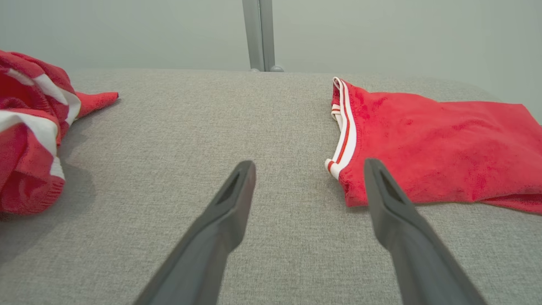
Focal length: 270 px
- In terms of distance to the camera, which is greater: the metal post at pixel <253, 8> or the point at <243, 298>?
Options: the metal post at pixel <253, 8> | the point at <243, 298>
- the metal post at pixel <253, 8>
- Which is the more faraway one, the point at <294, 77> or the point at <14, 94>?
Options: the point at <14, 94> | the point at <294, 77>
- the point at <294, 77>
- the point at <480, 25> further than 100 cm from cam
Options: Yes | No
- No
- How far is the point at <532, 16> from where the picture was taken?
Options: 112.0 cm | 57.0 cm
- 57.0 cm
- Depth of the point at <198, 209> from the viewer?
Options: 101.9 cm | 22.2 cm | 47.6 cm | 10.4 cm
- 22.2 cm
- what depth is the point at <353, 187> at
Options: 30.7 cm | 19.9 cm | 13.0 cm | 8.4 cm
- 19.9 cm
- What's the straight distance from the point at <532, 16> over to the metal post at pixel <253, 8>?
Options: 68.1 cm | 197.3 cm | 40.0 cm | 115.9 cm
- 68.1 cm
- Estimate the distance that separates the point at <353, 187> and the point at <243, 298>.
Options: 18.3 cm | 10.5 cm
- 10.5 cm
